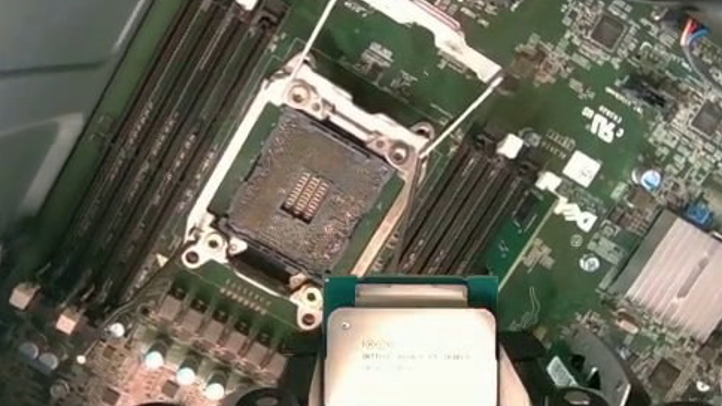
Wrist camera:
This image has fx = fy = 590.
Would the empty socket go between two walls 100 mm apart?
Options: Yes | No
Yes
Compute the depth of the empty socket in camera coordinates.
Options: 1184 mm | 245 mm | 111 mm | 539 mm
245 mm
